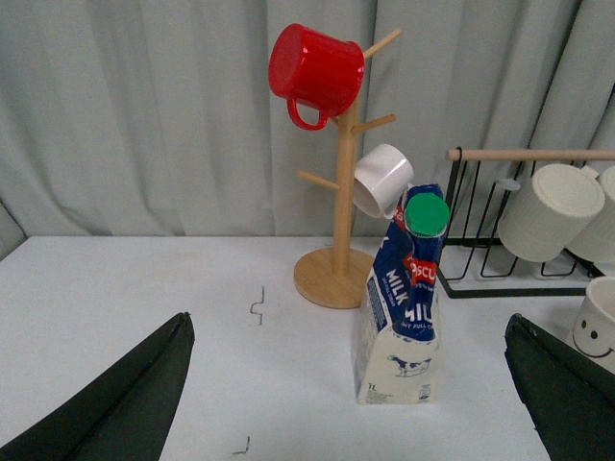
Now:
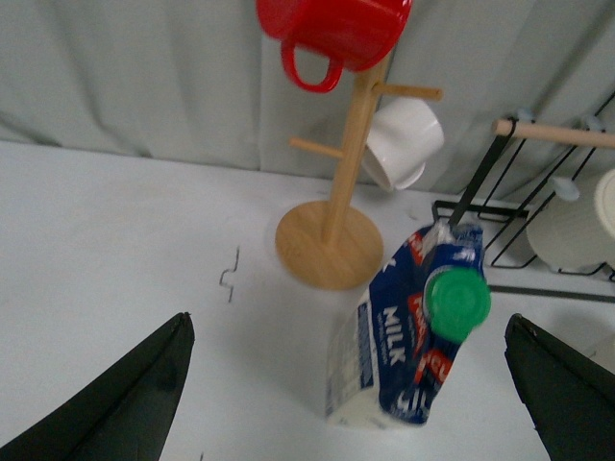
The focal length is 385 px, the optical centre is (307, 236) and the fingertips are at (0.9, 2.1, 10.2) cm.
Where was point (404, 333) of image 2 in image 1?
[404, 282]
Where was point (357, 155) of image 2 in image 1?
[349, 184]
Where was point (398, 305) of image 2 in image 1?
[396, 267]
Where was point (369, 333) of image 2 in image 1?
[378, 293]
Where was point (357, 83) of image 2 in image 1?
[340, 128]
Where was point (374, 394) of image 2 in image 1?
[388, 328]
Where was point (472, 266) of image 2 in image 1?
[431, 191]
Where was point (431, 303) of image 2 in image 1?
[408, 215]
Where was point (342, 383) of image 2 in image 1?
[364, 348]
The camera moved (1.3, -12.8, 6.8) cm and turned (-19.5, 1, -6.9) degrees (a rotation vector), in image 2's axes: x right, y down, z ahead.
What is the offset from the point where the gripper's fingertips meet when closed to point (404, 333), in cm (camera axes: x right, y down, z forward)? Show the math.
Match in image 1: (404, 282)
Lens distortion: small
With the camera's turn undone = (404, 282) rotated by (19.5, -1, 6.9) degrees = (400, 161)
Disparity in y = 161 − 333 = -172 px
Pixels from centre = 161 − 236 = -75 px
Depth = (focal length × move down − pixels from centre × move ahead) ÷ disparity = (385 × (-12.8) − (-75) × 6.8) ÷ (-172) = (-4928 − (-510)) ÷ (-172) = -4418 ÷ (-172) = 25.7 cm
Right of the camera = (x − centre x) × depth ÷ focal length = (404 − 307) × 25.7 ÷ 385 = 6.5 cm
Down from the camera = (y − centre y) × depth ÷ focal length = (333 − 236) × 25.7 ÷ 385 = 6.5 cm
From the fingertips = (right, down, depth) − fingertips = (6.5, 6.5, 25.7) − (0.9, 2.1, 10.2) = (5.6, 4.4, 15.5) cm
Between the fingers? no
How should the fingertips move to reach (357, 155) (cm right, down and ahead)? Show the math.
Match in image 1: (349, 184)
Lens distortion: small
With the camera's turn undone = (349, 184) rotated by (19.5, -1, 6.9) degrees = (362, 45)
Disparity in y = 45 − 155 = -110 px
Pixels from centre = 45 − 236 = -191 px
Depth = (focal length × move down − pixels from centre × move ahead) ÷ disparity = (385 × (-12.8) − (-191) × 6.8) ÷ (-110) = (-4928 − (-1298.8)) ÷ (-110) = -3629.2 ÷ (-110) = 33.0 cm
Right of the camera = (x − centre x) × depth ÷ focal length = (357 − 307) × 33.0 ÷ 385 = 4.3 cm
Down from the camera = (y − centre y) × depth ÷ focal length = (155 − 236) × 33.0 ÷ 385 = -6.9 cm
From the fingertips = (right, down, depth) − fingertips = (4.3, -6.9, 33.0) − (0.9, 2.1, 10.2) = (3.4, -9.0, 22.8) cm
Between the fingers? no
